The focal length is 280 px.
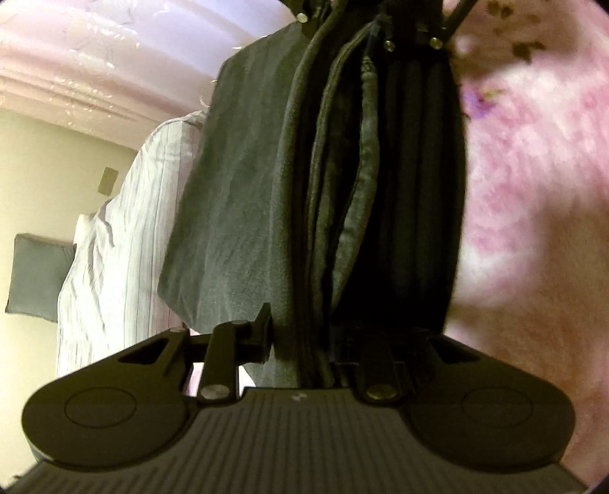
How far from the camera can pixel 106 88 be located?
0.796 meters

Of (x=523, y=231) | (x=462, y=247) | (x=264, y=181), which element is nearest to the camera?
(x=523, y=231)

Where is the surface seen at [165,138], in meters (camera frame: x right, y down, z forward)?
(-0.246, -0.198, 0.439)

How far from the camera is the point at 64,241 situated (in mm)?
1121

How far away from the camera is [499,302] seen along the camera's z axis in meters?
0.107

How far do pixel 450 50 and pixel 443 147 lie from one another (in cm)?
8.4

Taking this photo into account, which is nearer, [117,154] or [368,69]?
[368,69]

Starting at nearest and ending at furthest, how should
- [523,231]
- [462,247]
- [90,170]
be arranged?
[523,231] < [462,247] < [90,170]

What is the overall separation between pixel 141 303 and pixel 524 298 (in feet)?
1.442

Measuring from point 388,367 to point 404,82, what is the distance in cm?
14.9

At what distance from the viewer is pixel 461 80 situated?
5.21 inches

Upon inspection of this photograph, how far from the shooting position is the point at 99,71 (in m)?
0.697

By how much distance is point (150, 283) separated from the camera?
1.248ft

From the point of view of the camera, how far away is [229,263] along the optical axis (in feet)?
0.726

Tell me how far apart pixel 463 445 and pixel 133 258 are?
1.474 feet

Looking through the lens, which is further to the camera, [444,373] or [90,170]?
[90,170]

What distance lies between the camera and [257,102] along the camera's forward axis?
0.725ft

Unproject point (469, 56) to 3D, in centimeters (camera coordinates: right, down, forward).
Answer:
(10.7, -12.4, 12.6)

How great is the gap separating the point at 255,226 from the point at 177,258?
13.7cm

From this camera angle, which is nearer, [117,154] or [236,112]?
[236,112]

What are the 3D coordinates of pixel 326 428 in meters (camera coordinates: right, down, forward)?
(0.005, 0.037, 0.050)

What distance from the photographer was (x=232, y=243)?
22.2 centimetres

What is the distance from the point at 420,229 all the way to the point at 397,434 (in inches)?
4.07
